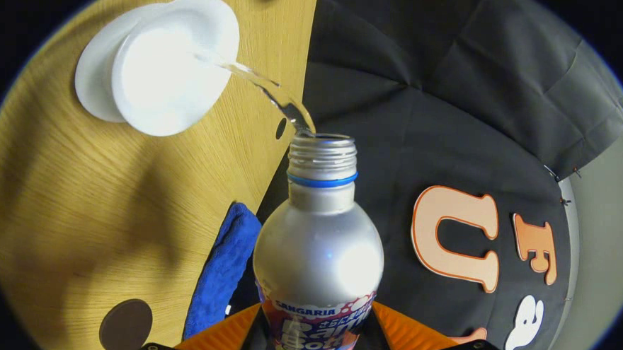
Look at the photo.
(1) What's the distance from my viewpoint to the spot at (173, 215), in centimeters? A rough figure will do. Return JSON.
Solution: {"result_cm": 20}
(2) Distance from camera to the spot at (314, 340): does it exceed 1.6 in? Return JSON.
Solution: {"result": true}
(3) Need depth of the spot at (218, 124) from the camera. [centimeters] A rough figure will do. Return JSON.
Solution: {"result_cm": 24}
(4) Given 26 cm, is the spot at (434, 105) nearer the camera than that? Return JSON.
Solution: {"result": false}
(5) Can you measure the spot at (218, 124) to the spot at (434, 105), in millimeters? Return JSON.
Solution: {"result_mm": 631}
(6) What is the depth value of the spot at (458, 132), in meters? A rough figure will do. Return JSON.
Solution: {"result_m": 0.58}
